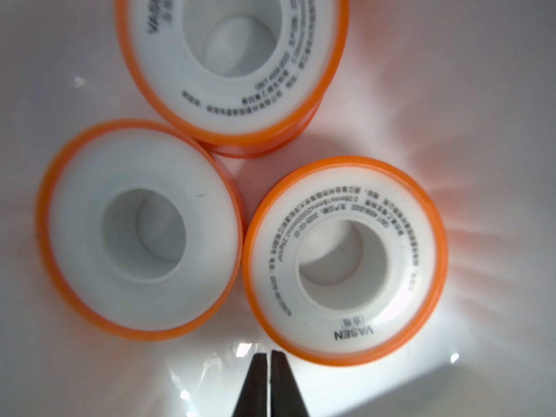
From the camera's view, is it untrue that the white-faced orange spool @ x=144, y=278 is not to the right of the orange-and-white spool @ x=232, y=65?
No.
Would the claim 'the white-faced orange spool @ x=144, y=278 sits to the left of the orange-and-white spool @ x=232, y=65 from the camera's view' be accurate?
Yes.
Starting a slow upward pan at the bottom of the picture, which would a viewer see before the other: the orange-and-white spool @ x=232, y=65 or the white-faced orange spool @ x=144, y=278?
The white-faced orange spool.
